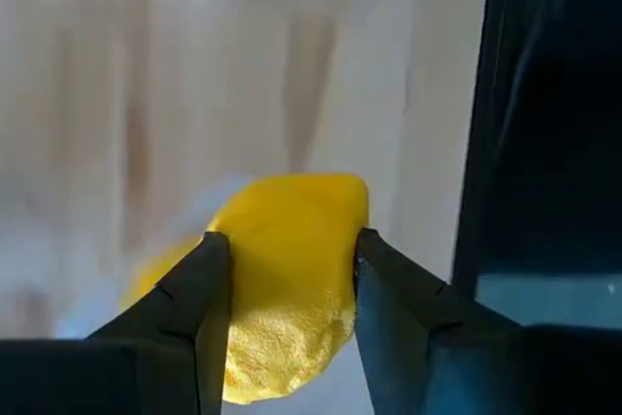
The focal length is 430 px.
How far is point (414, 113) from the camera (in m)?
0.277
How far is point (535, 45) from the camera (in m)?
0.268
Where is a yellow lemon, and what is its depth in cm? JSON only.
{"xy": [289, 224], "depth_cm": 10.3}
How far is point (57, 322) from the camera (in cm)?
25.8
